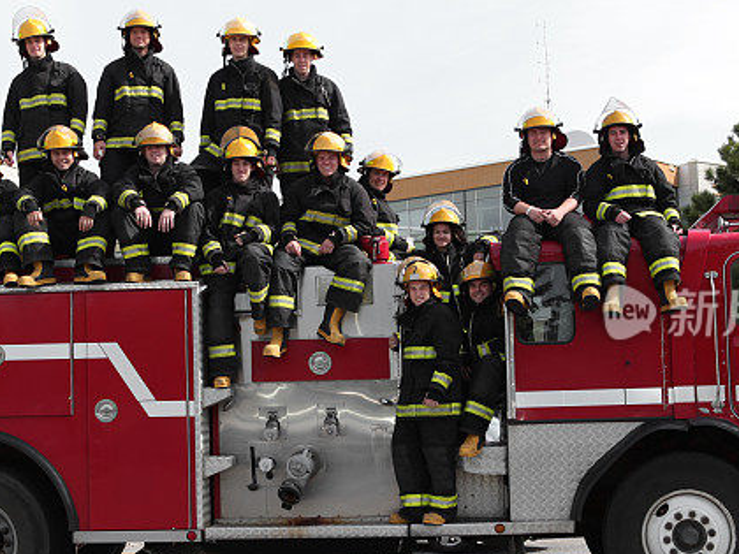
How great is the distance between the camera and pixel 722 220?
870cm

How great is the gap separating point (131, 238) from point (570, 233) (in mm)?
3090

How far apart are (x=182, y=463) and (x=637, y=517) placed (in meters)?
3.08

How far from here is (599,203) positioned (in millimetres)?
8563

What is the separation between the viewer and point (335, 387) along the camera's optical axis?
837cm

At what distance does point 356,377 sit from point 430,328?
2.09 feet

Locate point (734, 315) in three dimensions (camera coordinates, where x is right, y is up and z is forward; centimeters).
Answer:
(240, -26, 813)

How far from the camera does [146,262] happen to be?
867 cm

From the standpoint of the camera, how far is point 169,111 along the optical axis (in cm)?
1009

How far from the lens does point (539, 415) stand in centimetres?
815

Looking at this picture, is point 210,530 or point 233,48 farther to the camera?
point 233,48

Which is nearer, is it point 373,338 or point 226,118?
point 373,338

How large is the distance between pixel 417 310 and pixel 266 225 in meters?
1.31

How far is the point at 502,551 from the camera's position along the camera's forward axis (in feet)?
30.3

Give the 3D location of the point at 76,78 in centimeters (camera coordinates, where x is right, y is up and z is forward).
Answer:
(-244, 166, 1000)

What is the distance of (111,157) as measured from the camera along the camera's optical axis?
32.5ft

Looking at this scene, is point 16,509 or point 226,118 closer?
point 16,509

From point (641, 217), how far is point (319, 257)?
7.30 feet

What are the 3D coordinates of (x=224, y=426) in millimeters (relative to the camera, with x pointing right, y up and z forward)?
(-1020, -1051, 8424)

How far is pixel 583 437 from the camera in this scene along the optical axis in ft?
26.6

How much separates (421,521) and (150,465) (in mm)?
1914
